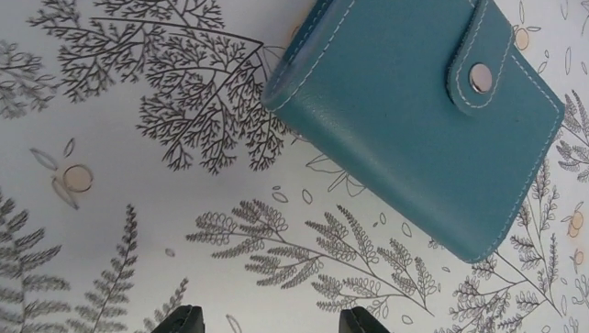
Give me the depth of the point at (549, 144).
[A] 88.7 cm [B] 16.1 cm [C] 50.2 cm [D] 28.4 cm
Answer: B
Give an estimate of the distance between the point at (549, 144) and the point at (245, 90).
[A] 12.0 cm [B] 20.2 cm
Answer: A
How far back from the lens is the point at (235, 14)?
[A] 5.8 cm [B] 12.3 cm
Answer: B
The point at (544, 218) or the point at (194, 133): which one is nearer the camera?
[A] the point at (194, 133) [B] the point at (544, 218)
Answer: A
Could you work out the distance between the point at (194, 133) and the point at (565, 184)?
[A] 18.7 cm [B] 30.3 cm [C] 49.1 cm [D] 11.6 cm
Answer: A
Is it the point at (245, 90) or the point at (565, 184) that's farther from the camera?
[A] the point at (565, 184) [B] the point at (245, 90)
Answer: A
How much distance separates the camera from the point at (526, 16)?
[A] 3.0 cm [B] 18.5 cm [C] 10.2 cm [D] 5.6 cm
Answer: B
Measure how far the point at (544, 218) and the point at (235, 14) are from each other.
[A] 2.3 cm [B] 4.5 cm [C] 8.9 cm [D] 17.4 cm
Answer: D
